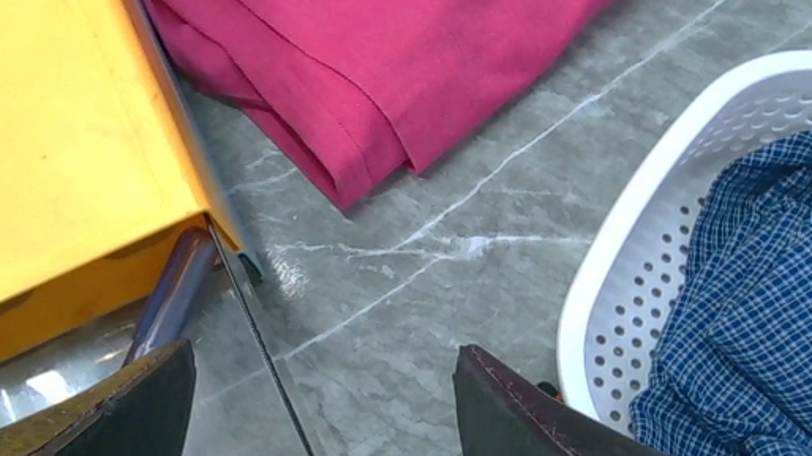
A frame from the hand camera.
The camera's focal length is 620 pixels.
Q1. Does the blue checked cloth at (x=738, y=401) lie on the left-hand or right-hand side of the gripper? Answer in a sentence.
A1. The blue checked cloth lies to the gripper's right.

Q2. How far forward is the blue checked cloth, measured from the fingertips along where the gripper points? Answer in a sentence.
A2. The approach depth from the fingertips to the blue checked cloth is about 0.079 m.

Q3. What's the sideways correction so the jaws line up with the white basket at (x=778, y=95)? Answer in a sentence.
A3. The lateral offset of the white basket from the gripper fingertips is 0.227 m to the right.

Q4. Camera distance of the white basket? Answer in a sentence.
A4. The camera sees the white basket at a depth of 0.315 m.

